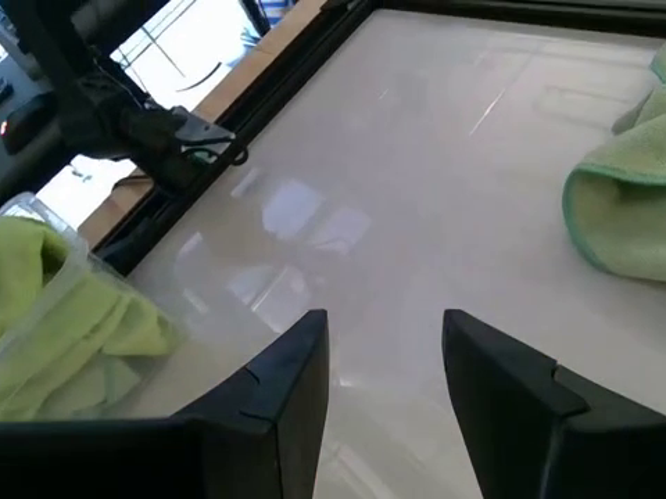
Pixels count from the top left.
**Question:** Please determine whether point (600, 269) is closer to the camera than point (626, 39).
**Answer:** yes

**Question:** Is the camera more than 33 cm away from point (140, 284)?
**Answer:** yes

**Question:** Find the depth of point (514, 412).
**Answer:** roughly 6.9 cm

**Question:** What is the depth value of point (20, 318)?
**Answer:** roughly 34.6 cm

